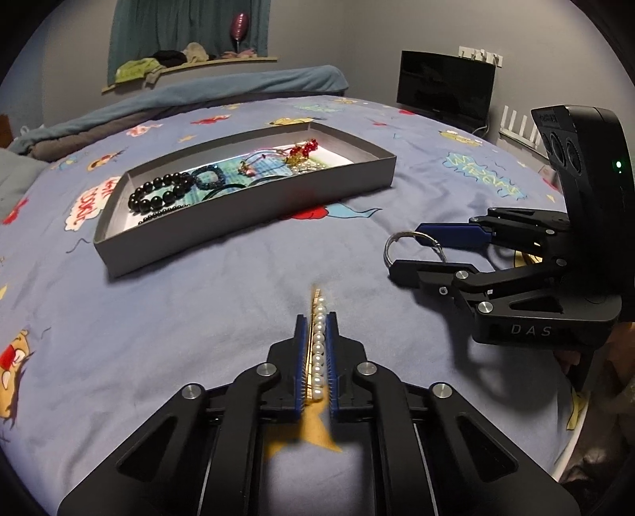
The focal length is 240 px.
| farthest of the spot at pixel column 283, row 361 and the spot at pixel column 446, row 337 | the spot at pixel column 446, row 337 |
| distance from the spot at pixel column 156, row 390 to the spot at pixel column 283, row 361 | 73 millimeters |
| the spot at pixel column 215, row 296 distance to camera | 140 millimeters |
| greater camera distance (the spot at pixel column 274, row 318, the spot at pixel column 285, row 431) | the spot at pixel column 274, row 318 |
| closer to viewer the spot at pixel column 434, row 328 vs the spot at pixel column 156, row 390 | the spot at pixel column 156, row 390 |
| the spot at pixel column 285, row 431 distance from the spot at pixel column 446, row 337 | 95 millimeters |
